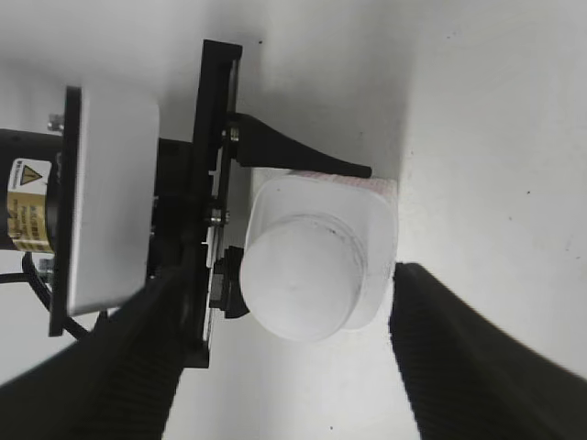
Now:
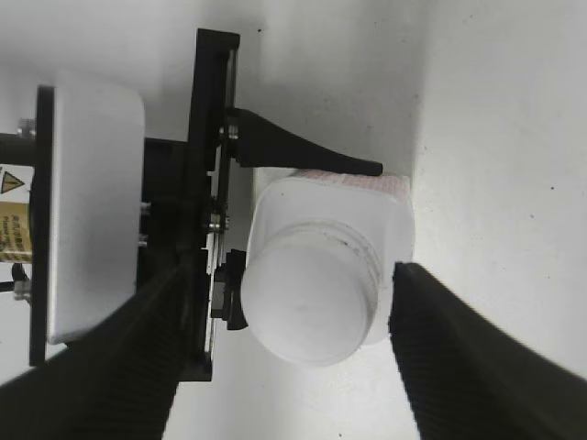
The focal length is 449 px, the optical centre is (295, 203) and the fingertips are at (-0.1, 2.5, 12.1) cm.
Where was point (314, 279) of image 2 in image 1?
[306, 262]
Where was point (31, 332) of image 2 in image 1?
[53, 304]
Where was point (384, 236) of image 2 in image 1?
[369, 228]
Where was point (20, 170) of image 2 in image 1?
[38, 164]
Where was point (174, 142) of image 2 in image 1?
[181, 142]
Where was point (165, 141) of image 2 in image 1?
[172, 141]
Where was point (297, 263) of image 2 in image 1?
[291, 247]
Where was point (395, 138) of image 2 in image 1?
[384, 144]
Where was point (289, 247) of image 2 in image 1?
[284, 234]
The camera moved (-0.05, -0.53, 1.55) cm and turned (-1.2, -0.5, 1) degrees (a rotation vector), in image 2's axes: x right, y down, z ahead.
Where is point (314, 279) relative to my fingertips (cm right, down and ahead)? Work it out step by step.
Match in image 1: (306, 262)
Lens distortion: small
With the camera's turn undone = (306, 262) rotated by (1.2, 0.5, -1) degrees = (311, 252)
Shift in y = 252 - 279 = -27 px
Pixels from centre = 252 - 203 = 49 px
Depth = (focal length · move down - pixels from centre · move ahead) / shift = (449 · (-0.53) - 49 · 1.55) / (-27) = (-237.97 - 75.95) / (-27) = -313.92 / (-27) = 11.6 cm
Right of the camera = (x - centre x) · depth / focal length = (314 - 295) · 11.6 / 449 = 0.5 cm
Down from the camera = (y - centre y) · depth / focal length = (279 - 203) · 11.6 / 449 = 2.0 cm
From the fingertips = (right, down, depth) - fingertips = (0.5, 2.0, 11.6) - (-0.1, 2.5, 12.1) = (0.6, -0.5, -0.5) cm
Between the fingers? yes
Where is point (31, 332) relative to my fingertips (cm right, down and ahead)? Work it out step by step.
Match in image 1: (53, 304)
Lens distortion: small
With the camera's turn undone = (53, 304) rotated by (1.2, 0.5, -1) degrees = (61, 298)
Shift in y = 298 - 332 = -34 px
Pixels from centre = 298 - 203 = 95 px
Depth = (focal length · move down - pixels from centre · move ahead) / shift = (449 · (-0.53) - 95 · 1.55) / (-34) = (-237.97 - 147.25) / (-34) = -385.22 / (-34) = 11.3 cm
Right of the camera = (x - centre x) · depth / focal length = (31 - 295) · 11.3 / 449 = -6.6 cm
Down from the camera = (y - centre y) · depth / focal length = (332 - 203) · 11.3 / 449 = 3.2 cm
From the fingertips = (right, down, depth) - fingertips = (-6.6, 3.2, 11.3) - (-0.1, 2.5, 12.1) = (-6.5, 0.7, -0.8) cm
Between the fingers? no
